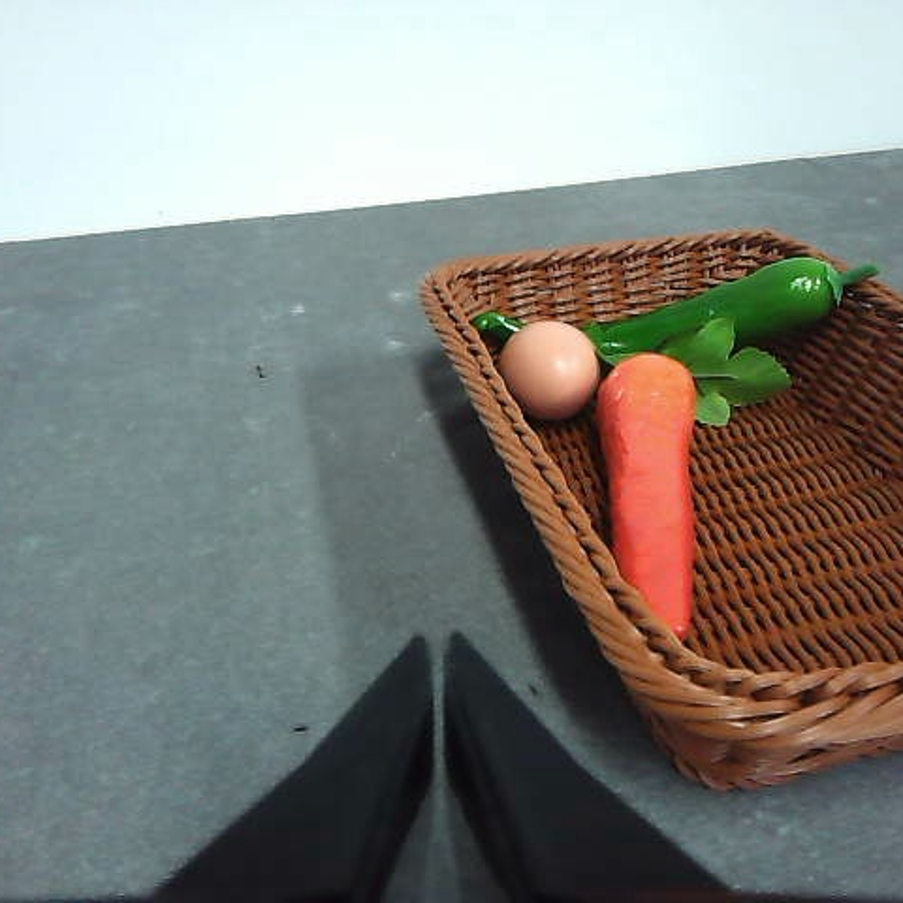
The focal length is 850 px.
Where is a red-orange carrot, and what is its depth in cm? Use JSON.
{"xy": [648, 394], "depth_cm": 32.8}
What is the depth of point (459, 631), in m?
0.299
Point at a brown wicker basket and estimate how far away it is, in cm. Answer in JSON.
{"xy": [862, 612], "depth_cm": 28.4}
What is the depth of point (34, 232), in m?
0.668
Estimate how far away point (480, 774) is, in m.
0.086
